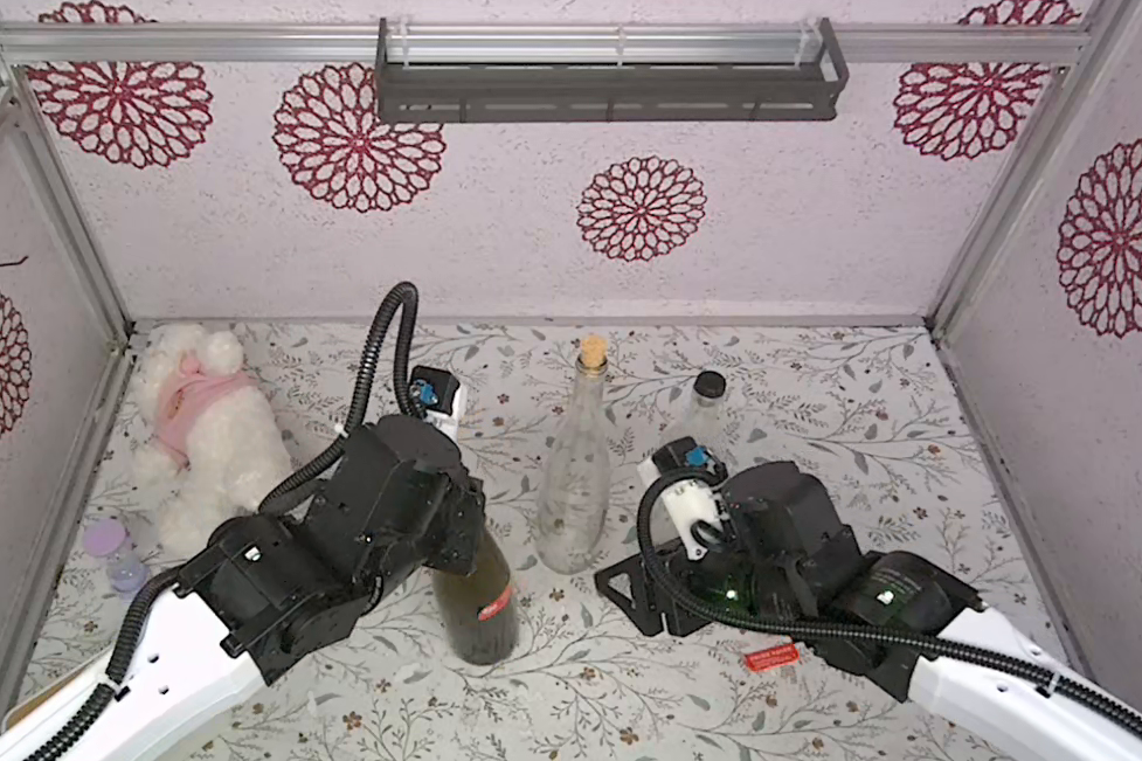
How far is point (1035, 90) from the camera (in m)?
1.02
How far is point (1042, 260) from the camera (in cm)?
107.8
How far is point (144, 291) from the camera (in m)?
1.23
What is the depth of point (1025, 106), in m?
1.03
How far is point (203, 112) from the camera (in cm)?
102.6
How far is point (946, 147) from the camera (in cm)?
107.7
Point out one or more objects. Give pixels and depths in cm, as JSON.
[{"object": "tall clear corked bottle", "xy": [565, 539], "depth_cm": 102.2}, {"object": "dark green wine bottle", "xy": [478, 611], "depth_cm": 80.8}]
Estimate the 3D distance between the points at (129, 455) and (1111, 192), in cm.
117.2
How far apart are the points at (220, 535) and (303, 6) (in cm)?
66.4
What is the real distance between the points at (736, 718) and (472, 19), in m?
0.79
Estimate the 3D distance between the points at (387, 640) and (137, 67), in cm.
69.8
